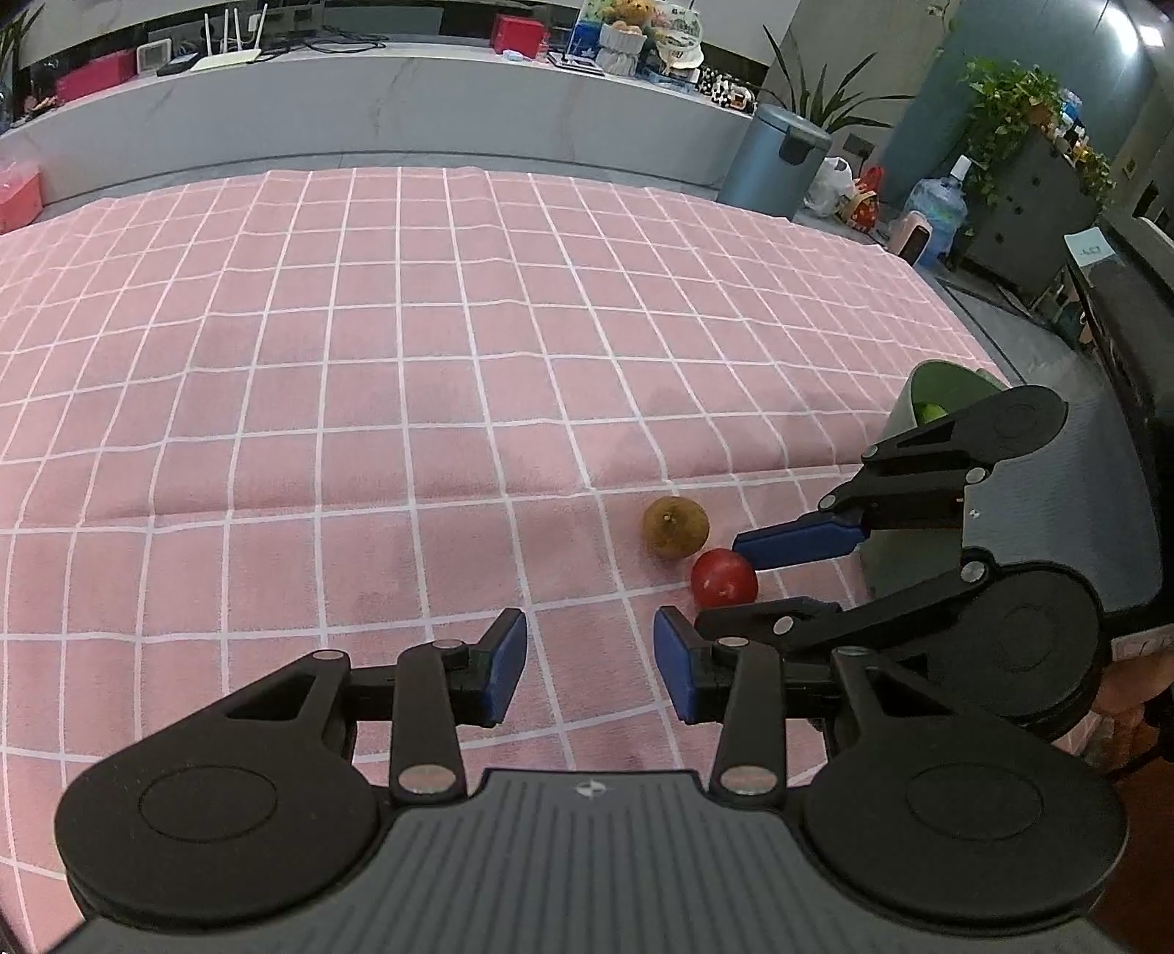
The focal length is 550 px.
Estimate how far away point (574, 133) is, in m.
1.40
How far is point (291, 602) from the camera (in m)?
0.18
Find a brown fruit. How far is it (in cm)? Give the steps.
Pixel: (676, 527)
Edges: (640, 529), (709, 529)
Apparent span = 709 − 640 = 69 px
Actual span ≈ 2.9 cm
Depth = focal length × actual span ÷ apparent span = 550 × 2.9 ÷ 69 = 23.1 cm
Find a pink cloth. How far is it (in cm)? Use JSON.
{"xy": [441, 368], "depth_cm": 26.4}
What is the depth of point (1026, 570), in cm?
10.5
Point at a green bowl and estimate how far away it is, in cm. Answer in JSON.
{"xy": [954, 379], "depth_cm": 26.7}
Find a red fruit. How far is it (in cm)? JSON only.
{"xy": [723, 580], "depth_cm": 20.8}
